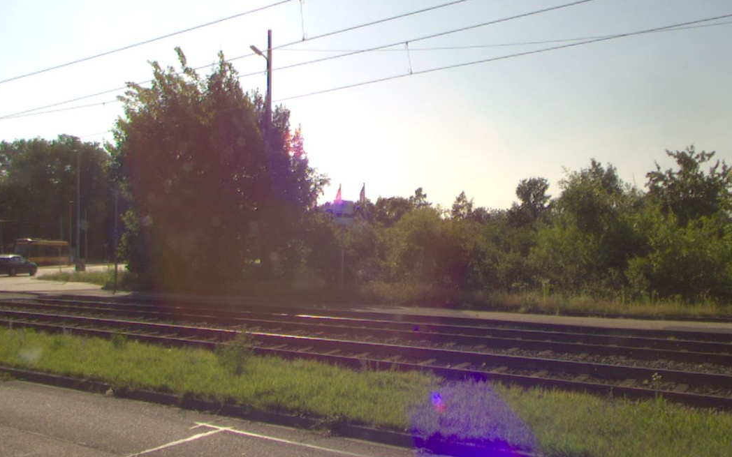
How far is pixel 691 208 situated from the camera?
117 ft

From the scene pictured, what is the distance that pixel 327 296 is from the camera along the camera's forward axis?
25.9 metres

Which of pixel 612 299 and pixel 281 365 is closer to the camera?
pixel 281 365

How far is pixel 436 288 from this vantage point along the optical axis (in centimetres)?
2378

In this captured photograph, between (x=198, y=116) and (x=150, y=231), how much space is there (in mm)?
9596

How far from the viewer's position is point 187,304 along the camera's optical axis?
74.0 feet

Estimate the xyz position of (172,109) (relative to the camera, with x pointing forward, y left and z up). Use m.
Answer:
(31.66, 8.88, 5.25)

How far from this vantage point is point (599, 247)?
23267mm

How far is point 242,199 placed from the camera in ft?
101

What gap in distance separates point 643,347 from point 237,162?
20625mm

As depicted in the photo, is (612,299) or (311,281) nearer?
(612,299)

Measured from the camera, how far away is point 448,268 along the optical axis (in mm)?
24653

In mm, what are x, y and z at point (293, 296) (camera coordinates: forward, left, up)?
(27101, 2879, -2591)

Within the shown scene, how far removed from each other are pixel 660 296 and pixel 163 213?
23395 millimetres

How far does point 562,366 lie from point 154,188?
28.6 meters

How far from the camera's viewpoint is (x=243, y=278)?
3266 cm

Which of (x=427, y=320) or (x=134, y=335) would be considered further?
(x=427, y=320)

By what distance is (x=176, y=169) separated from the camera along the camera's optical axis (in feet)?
103

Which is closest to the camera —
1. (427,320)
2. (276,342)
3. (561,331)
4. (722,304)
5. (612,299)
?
(276,342)

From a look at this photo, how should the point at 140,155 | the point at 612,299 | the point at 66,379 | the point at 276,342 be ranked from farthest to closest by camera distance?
1. the point at 140,155
2. the point at 612,299
3. the point at 276,342
4. the point at 66,379

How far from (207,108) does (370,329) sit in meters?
20.0

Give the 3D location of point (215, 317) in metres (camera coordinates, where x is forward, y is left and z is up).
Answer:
(17.74, 3.91, -2.24)

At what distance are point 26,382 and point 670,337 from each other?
11.4m
